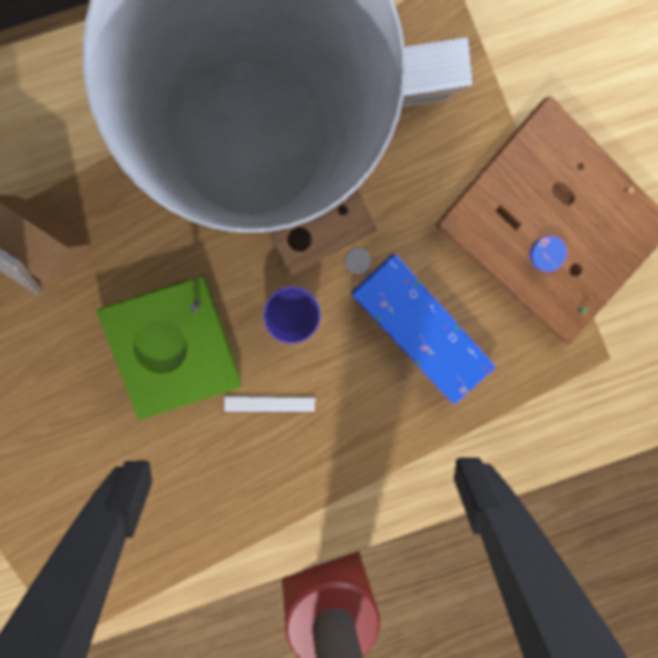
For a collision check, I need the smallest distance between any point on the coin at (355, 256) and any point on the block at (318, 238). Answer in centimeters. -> Roughly 1.2 cm
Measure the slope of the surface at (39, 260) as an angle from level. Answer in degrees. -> Roughly 0°
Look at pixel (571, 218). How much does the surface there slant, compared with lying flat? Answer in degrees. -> Roughly 0°
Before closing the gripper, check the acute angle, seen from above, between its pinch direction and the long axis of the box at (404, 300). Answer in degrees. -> Roughly 47°
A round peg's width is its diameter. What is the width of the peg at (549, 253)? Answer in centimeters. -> Roughly 3.0 cm
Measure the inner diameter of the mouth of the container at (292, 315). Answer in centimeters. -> Roughly 4.4 cm
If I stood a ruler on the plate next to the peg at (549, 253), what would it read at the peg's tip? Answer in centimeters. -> Roughly 0.7 cm
